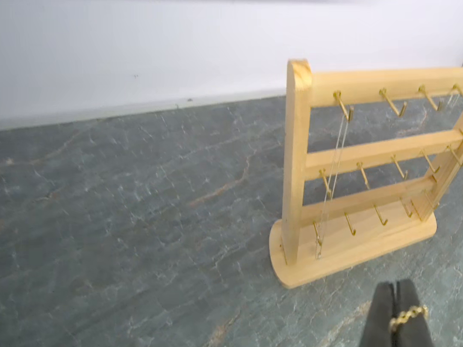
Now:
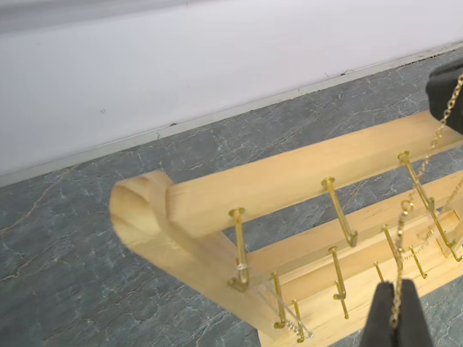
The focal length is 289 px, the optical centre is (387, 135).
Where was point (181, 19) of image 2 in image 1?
[225, 12]
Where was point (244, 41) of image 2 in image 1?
[268, 39]
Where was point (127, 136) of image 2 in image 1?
[148, 103]
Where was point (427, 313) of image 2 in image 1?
[405, 259]
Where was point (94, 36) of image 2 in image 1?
[154, 11]
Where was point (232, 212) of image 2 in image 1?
[335, 93]
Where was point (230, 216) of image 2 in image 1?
[333, 97]
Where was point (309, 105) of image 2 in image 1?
hidden
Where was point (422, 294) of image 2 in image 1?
[403, 244]
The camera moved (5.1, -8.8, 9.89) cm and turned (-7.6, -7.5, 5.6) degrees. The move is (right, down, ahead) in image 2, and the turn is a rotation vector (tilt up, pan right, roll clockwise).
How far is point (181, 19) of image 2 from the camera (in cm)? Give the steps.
In image 1: (225, 12)
Lens distortion: small, but non-square pixels can throw off triangulation
Depth ~ 39.6 cm
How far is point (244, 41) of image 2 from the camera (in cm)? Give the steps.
In image 1: (268, 39)
Lens distortion: small, but non-square pixels can throw off triangulation
Depth ~ 45.6 cm
